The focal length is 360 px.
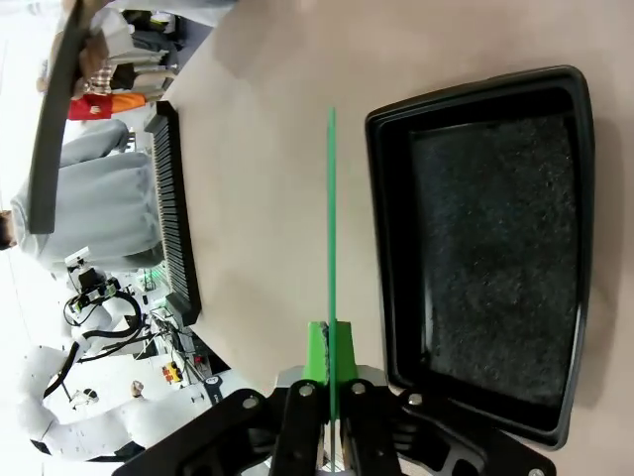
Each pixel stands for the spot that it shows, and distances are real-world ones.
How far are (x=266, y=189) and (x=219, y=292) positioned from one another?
0.938 feet

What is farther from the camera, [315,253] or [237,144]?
[237,144]

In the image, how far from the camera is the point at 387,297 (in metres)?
0.233

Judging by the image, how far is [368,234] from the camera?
28.1 centimetres

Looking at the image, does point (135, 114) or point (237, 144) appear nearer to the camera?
point (237, 144)

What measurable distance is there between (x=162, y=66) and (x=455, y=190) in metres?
4.513

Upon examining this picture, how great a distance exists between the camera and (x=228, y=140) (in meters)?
0.476

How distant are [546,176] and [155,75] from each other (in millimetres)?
4398

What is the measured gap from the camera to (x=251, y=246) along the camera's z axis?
1.535ft

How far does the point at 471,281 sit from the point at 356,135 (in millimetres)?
145

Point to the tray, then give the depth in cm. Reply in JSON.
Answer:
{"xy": [492, 249], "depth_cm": 18.2}

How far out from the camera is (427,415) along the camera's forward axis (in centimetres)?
9.5

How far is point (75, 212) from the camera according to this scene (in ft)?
3.858

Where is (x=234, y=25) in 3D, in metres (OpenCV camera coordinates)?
(-0.114, -0.300, 0.413)

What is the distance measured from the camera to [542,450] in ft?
0.565

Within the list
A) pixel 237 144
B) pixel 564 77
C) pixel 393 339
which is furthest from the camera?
pixel 237 144

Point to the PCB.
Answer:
(332, 249)

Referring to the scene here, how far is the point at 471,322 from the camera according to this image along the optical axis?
0.201m

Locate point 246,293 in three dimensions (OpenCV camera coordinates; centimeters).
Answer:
(-10.6, 7.0, 51.4)
